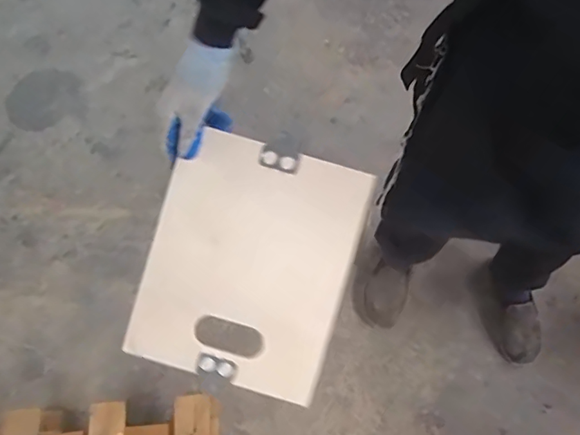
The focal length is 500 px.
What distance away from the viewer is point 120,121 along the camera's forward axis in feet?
4.87

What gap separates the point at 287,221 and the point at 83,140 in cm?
104.5

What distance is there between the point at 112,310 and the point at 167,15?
974mm

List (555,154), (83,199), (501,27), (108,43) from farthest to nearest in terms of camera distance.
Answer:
(108,43) > (83,199) > (555,154) > (501,27)

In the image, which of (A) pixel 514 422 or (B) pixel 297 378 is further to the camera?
(A) pixel 514 422

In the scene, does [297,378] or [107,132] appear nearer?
[297,378]

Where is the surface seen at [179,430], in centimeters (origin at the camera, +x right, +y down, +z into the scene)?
(-23.5, 45.7, 107.1)

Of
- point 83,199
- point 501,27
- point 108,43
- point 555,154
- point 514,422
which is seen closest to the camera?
point 501,27

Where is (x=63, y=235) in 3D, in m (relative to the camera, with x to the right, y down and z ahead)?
(-0.616, 0.048, 1.365)

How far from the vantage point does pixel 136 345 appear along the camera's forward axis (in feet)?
2.08

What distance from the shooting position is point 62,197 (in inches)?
54.05

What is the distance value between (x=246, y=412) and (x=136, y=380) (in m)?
0.28

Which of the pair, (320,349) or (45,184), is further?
(45,184)

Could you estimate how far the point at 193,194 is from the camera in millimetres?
619

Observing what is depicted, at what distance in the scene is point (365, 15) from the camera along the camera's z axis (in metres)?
1.60

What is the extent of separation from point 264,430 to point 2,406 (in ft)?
2.11

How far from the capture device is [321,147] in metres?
1.45

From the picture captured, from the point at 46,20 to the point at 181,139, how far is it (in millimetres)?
1254

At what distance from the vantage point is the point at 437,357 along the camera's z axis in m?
1.23

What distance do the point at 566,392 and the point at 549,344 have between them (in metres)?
0.12

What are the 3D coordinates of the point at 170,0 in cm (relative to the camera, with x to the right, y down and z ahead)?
(-39.5, -71.9, 165.7)

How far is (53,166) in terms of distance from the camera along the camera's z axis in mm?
1434

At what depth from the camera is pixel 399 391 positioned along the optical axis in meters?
1.21
